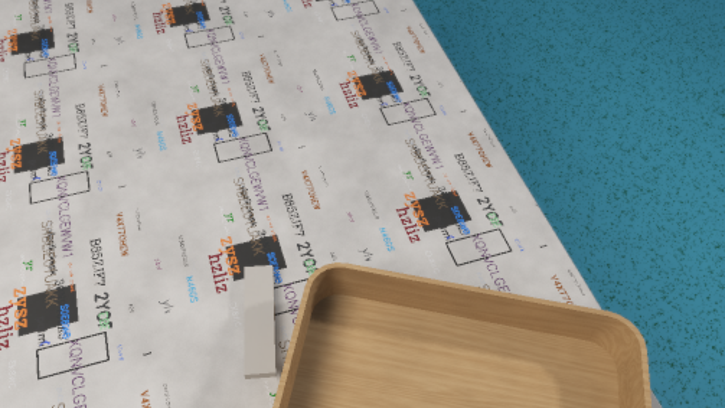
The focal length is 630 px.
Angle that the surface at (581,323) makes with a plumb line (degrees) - 0°
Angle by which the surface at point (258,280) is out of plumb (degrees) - 90°
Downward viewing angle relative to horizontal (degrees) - 53°
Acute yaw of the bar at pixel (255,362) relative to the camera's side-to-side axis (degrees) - 84°
